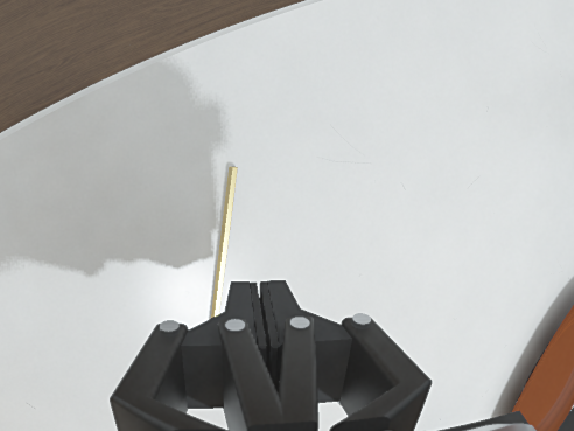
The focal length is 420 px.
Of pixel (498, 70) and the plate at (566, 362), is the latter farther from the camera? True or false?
true
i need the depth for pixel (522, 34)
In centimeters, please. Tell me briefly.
Along the camera's viewing axis, pixel (522, 34) is 21.5 centimeters out.
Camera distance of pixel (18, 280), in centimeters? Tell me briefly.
The distance from the camera to pixel (18, 280) is 11.5 centimeters.
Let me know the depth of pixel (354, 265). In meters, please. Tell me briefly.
The range from the camera to pixel (354, 265) is 0.182 meters.
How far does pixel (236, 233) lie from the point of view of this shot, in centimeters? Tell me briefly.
Looking through the camera, pixel (236, 233) is about 15.0 centimeters away.
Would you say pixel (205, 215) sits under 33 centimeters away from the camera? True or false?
true
